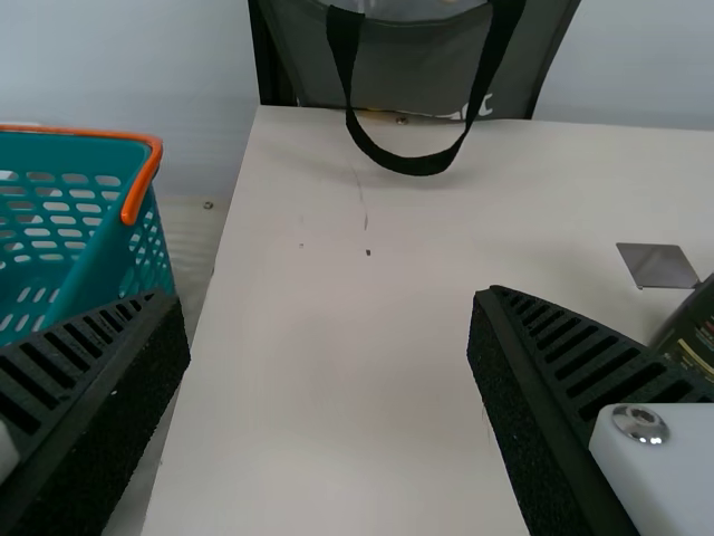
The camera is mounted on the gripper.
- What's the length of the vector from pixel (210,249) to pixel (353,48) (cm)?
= 33.8
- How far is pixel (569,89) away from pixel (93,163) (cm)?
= 68.8
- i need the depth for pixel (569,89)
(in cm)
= 70.0
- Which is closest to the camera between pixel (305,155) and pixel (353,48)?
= pixel (353,48)
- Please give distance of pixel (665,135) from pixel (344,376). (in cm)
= 49.7
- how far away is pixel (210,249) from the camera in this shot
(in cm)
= 55.3
